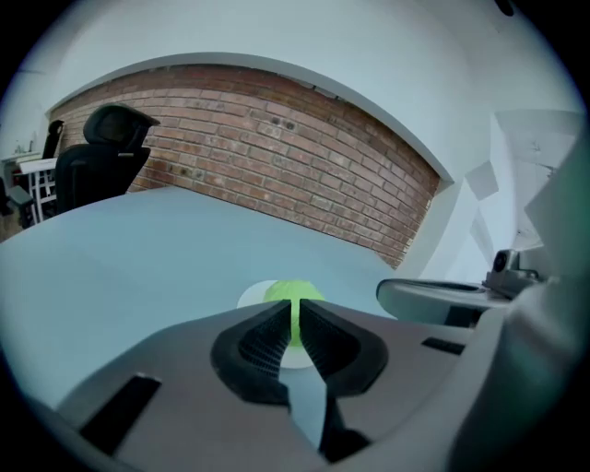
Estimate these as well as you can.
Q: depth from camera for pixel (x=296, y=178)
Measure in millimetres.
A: That's 627 mm.
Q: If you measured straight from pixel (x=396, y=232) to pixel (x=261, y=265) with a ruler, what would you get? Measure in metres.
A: Approximately 0.890 m.
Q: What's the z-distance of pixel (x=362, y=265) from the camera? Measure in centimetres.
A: Estimated at 49.8 cm.
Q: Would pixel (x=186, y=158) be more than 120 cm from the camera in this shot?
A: no
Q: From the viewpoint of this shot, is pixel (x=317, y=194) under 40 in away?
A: yes
